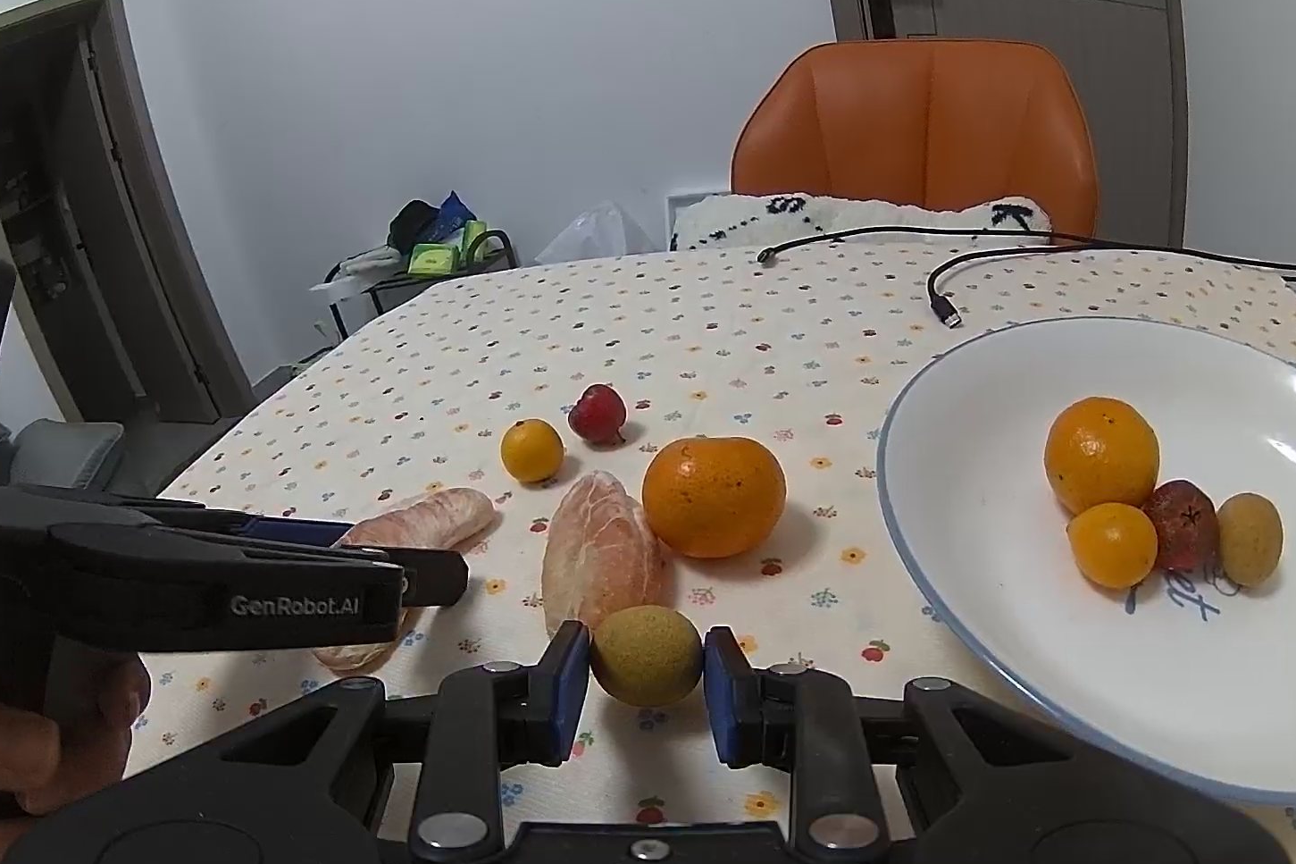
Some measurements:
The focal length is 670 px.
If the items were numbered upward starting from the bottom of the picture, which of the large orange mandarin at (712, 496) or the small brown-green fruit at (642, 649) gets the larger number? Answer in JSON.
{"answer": "the large orange mandarin"}
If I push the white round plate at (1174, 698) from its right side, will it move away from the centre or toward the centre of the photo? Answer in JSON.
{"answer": "toward the centre"}
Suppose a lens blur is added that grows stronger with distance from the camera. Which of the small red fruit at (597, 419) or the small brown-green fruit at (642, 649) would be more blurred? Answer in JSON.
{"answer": "the small red fruit"}
